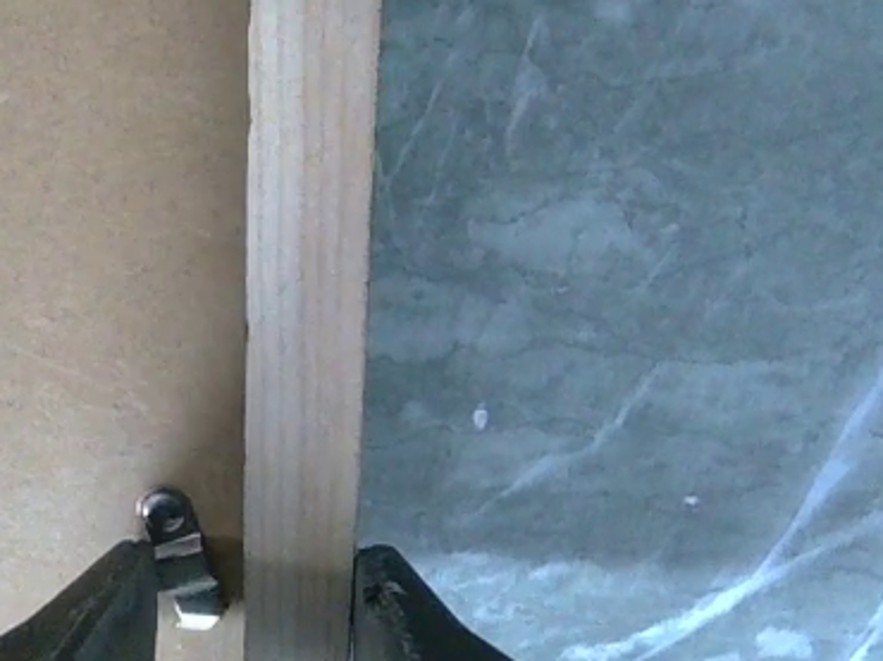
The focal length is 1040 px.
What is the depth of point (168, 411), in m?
0.151
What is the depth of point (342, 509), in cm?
13.8
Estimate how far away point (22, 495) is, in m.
0.157
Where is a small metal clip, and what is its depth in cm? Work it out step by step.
Location: (175, 535)
Edge pixels: (158, 490), (204, 628)
Apparent span = √((204 − 158)² + (628 − 490)²) = 145 px
Actual span ≈ 2.2 cm
Depth = focal length × actual span ÷ apparent span = 1040 × 2.2 ÷ 145 = 15.8 cm
